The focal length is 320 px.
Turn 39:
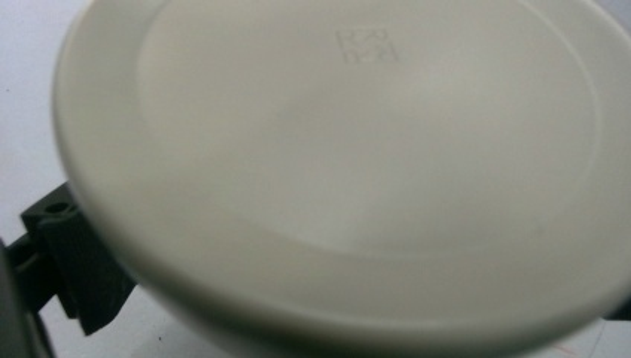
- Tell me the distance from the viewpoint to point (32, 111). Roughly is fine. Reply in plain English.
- It's roughly 173 mm from the lens.
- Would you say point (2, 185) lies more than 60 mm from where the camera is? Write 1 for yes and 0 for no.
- 1
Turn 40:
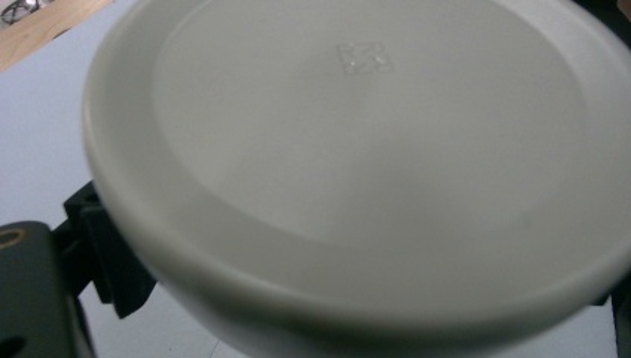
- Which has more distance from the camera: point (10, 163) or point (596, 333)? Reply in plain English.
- Point (10, 163) is the farther one.
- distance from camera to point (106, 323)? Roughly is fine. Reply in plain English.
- Approximately 179 mm.
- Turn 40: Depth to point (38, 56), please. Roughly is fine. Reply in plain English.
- Maybe 305 mm.
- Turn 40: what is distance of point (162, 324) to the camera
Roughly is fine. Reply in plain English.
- 179 mm from the camera.
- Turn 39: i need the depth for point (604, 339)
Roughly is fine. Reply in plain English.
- Point (604, 339) sits about 131 mm away.
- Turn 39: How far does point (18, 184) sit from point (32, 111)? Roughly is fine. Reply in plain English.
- Roughly 47 mm.
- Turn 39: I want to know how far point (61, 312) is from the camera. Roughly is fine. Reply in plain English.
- Its depth is about 125 mm.
